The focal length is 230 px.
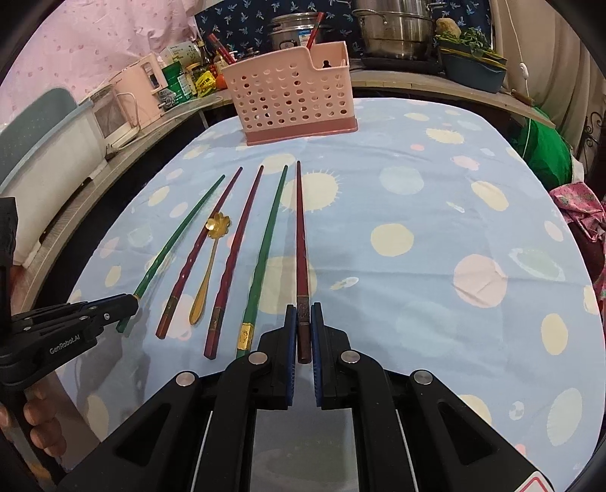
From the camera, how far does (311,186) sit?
24.1 centimetres

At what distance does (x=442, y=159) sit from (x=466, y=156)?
0.152ft

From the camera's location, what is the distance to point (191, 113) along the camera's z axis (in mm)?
489

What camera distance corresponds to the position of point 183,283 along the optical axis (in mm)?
194

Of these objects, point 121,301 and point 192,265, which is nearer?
point 121,301

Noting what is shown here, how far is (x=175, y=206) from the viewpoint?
0.938 feet

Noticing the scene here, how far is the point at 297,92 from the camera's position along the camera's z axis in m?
0.276

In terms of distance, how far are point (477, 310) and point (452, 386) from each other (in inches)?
2.15

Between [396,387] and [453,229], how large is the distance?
0.156m

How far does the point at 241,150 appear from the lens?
1.149ft

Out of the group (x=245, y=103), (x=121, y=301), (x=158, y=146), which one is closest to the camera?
(x=121, y=301)

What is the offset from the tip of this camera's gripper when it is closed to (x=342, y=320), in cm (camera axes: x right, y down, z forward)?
(2.3, 0.6, 1.8)

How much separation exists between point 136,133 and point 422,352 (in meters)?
0.757

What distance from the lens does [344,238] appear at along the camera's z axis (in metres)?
0.188

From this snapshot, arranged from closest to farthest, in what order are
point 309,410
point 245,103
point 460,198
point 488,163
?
point 309,410 < point 460,198 < point 488,163 < point 245,103

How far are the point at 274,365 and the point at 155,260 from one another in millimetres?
202

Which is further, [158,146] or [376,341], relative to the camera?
[158,146]

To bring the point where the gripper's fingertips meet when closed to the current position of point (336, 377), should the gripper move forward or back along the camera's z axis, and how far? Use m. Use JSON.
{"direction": "back", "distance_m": 0.061}

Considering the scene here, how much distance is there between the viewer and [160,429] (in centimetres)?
4.3

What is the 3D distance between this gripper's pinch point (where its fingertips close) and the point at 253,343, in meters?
0.047

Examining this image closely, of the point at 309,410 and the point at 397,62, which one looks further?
the point at 397,62

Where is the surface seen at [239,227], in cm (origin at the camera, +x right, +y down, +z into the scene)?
(-6.3, -2.6, 22.1)

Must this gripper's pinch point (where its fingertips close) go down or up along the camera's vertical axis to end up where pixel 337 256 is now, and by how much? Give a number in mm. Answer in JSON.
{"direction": "up", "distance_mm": 35}

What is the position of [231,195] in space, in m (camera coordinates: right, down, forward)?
(-0.088, -0.071, 0.265)

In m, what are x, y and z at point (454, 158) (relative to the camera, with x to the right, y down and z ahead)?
(0.186, -0.119, 0.231)

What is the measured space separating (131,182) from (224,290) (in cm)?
55.9

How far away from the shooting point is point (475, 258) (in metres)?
0.148
